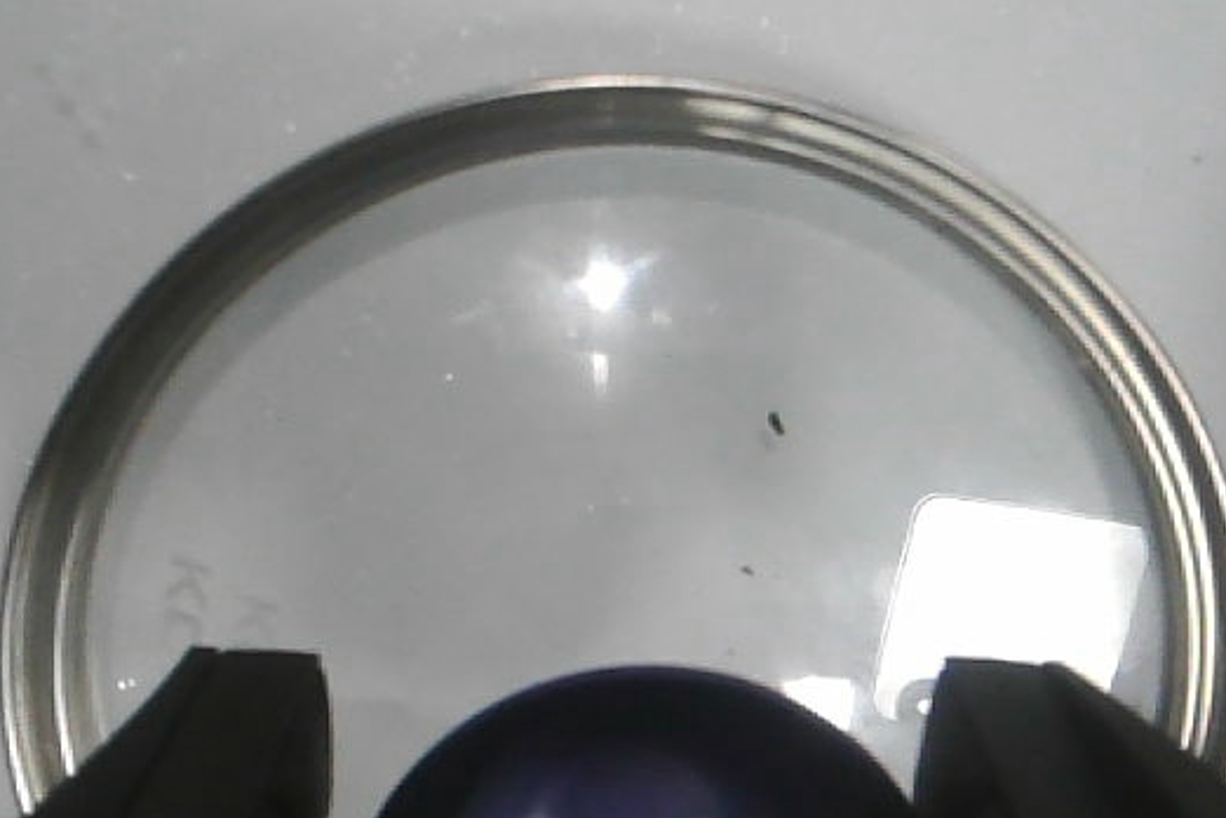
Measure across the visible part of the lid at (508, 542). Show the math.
True span: about 16.6 cm
Edges: (6, 707), (1145, 334)
Span in the image = sqrt((1145 - 6)^2 + (707 - 334)^2) = 1199 px
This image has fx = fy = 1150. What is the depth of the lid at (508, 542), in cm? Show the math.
Distance = focal length * true span / span in the image = 1150 * 16.6 / 1199 = 15.9 cm
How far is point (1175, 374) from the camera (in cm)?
15.7
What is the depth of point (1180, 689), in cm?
16.9
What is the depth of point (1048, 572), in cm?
16.5
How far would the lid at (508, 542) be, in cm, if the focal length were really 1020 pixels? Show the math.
Distance = focal length * true span / span in the image = 1020 * 16.6 / 1199 = 14.1 cm
